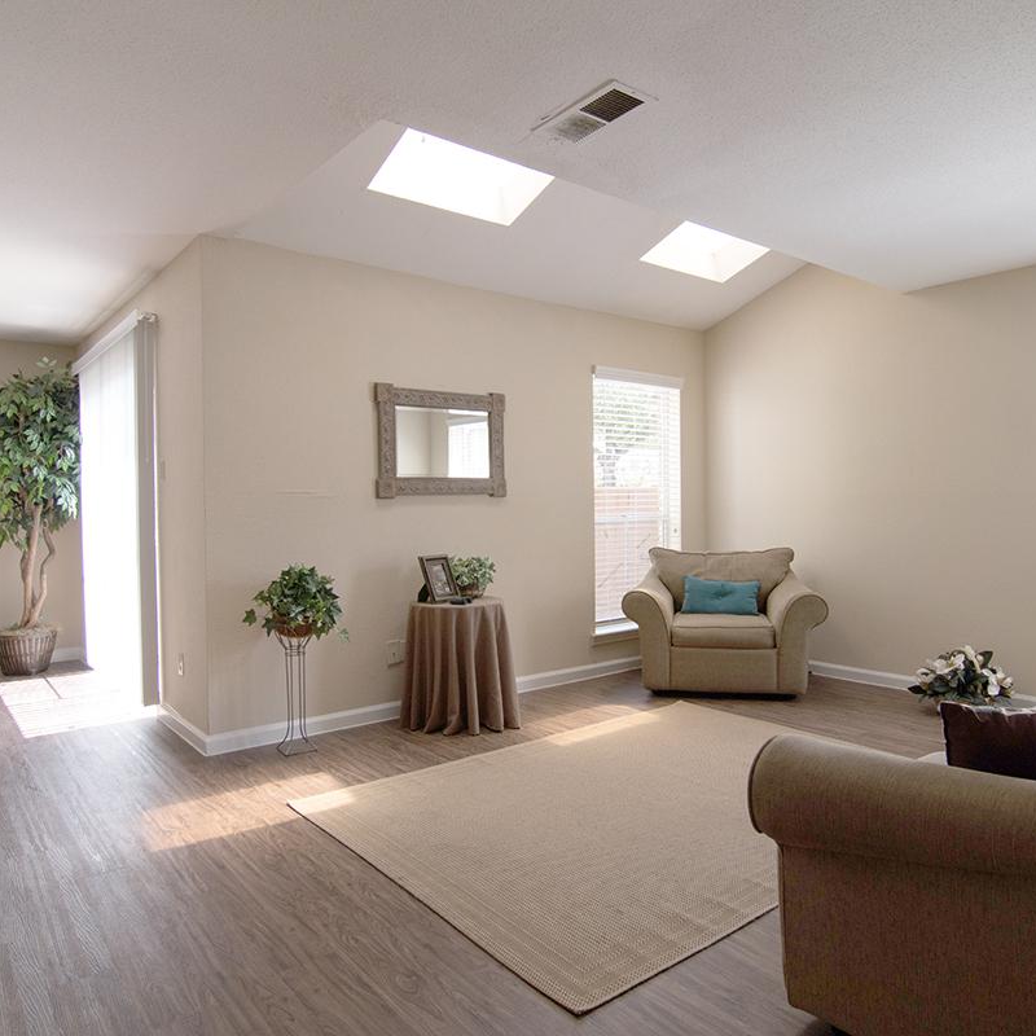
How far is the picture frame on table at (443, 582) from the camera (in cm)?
463.3
